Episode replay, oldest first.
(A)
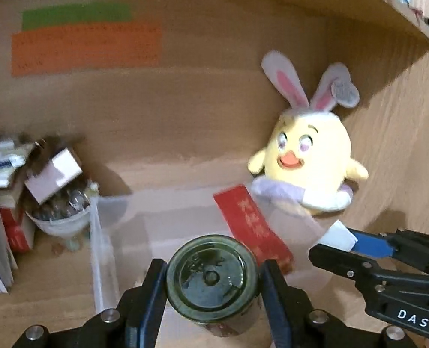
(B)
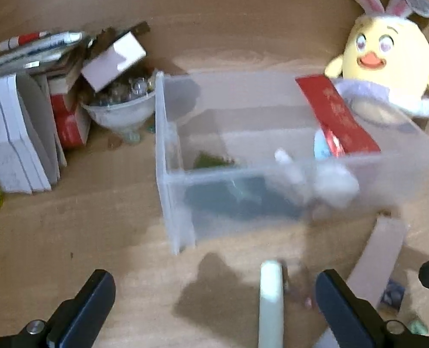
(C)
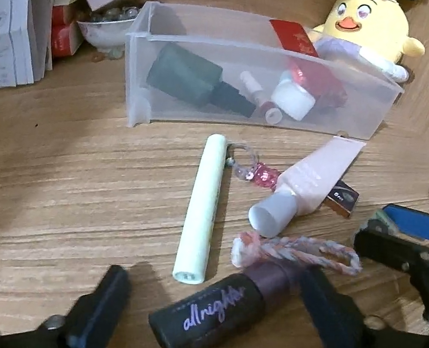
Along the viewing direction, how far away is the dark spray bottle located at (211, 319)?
approximately 0.087 m
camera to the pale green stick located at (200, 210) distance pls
approximately 0.138 m
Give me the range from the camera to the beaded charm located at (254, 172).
approximately 0.183 m
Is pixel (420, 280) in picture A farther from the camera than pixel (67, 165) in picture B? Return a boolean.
false
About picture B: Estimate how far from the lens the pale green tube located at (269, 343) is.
approximately 0.130 m
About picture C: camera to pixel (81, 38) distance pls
approximately 0.307 m
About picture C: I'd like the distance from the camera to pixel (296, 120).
approximately 0.231 m
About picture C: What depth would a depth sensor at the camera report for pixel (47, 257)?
approximately 0.115 m
